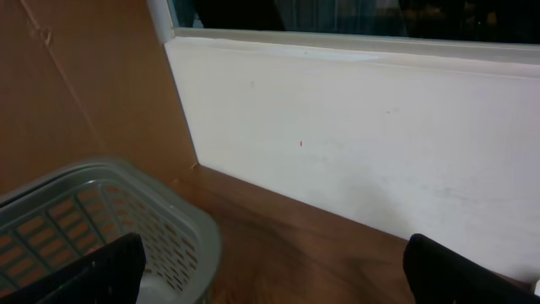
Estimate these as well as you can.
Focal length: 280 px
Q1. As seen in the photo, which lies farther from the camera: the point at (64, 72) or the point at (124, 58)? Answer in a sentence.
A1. For the point at (64, 72) versus the point at (124, 58), the deeper object is the point at (124, 58).

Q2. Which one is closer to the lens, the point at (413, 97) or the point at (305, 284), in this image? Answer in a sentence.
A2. Comparing the point at (413, 97) and the point at (305, 284), the smaller distance from the camera belongs to the point at (413, 97).

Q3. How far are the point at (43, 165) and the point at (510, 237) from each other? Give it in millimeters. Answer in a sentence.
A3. In the real scene, the point at (43, 165) and the point at (510, 237) are separated by 819 mm, point to point.

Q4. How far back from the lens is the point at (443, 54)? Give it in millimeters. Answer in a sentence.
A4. The distance between the lens and the point at (443, 54) is 373 mm.

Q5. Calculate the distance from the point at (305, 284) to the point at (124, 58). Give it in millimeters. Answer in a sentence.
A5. Taking depth into account, the point at (305, 284) and the point at (124, 58) are 573 mm apart.

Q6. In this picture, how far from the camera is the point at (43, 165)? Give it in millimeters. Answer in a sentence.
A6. The scene depth at the point at (43, 165) is 491 mm.

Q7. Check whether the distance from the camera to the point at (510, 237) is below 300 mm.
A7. no

